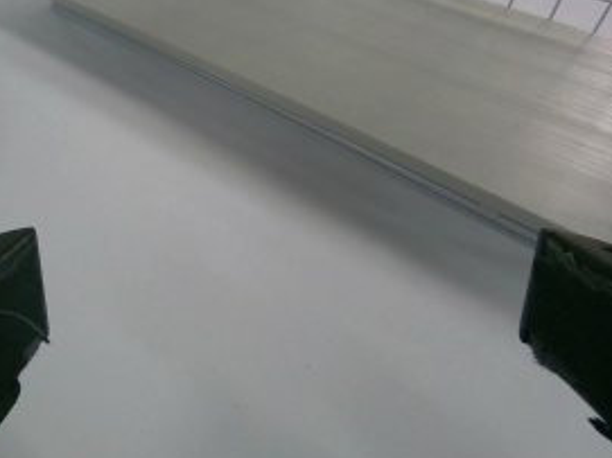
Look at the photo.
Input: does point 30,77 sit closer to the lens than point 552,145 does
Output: no
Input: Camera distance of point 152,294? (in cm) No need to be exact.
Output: 21 cm
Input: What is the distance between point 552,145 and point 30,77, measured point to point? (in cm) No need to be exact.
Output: 30 cm
